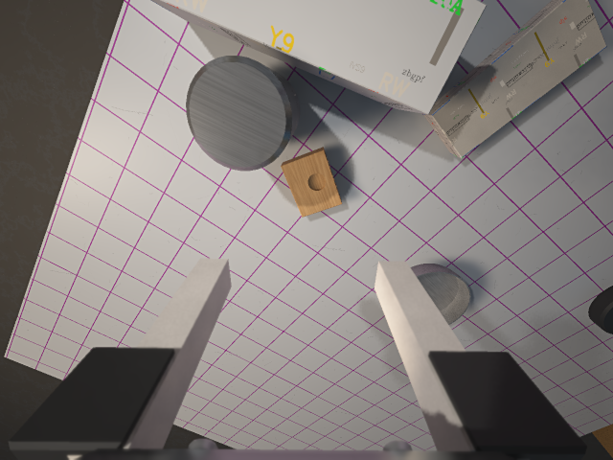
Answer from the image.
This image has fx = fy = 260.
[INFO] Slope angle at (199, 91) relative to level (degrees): 0
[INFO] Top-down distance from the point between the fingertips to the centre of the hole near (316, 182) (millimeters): 9
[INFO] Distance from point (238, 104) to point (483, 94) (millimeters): 224
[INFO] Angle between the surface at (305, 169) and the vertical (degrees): 90
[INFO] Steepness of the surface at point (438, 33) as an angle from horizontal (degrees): 0
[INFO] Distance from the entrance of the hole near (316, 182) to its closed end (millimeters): 5
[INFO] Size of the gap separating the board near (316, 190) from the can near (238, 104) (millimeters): 19
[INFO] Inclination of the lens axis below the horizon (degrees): 63
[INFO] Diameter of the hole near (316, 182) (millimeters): 20
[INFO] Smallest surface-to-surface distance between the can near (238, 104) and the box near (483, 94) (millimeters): 127
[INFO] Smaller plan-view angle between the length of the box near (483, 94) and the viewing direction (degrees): 42
